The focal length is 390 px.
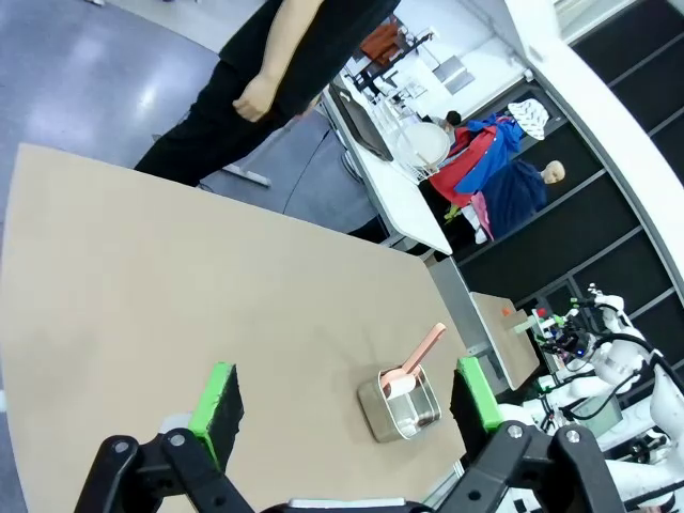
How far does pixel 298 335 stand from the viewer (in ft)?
1.974

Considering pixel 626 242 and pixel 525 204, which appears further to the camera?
pixel 626 242

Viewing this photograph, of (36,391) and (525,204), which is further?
(525,204)

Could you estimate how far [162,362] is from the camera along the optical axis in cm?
39.5

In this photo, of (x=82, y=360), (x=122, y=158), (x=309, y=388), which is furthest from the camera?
(x=122, y=158)

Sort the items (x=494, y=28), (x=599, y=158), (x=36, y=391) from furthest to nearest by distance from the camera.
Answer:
(x=494, y=28)
(x=599, y=158)
(x=36, y=391)

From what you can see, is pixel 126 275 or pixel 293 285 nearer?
pixel 126 275

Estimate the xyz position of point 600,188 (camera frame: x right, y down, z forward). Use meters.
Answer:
(2.978, -0.851, 3.720)

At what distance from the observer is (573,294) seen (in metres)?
3.906

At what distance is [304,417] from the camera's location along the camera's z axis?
51.4cm

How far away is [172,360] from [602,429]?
296.0cm

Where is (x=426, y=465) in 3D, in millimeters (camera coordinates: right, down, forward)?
(166, 392, 668)

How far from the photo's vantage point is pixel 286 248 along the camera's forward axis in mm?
706

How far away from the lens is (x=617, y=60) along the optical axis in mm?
3434

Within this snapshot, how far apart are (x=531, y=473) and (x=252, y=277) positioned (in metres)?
0.536

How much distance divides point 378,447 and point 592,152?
4.583 m

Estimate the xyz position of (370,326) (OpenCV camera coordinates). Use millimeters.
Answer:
(60, 130, 783)

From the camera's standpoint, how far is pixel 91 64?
1.734 m

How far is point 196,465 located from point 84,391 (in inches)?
12.37

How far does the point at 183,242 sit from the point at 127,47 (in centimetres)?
244.5

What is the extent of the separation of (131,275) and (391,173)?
141.1 centimetres

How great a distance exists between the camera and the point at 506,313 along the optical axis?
240.4 centimetres

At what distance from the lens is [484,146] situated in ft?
6.753
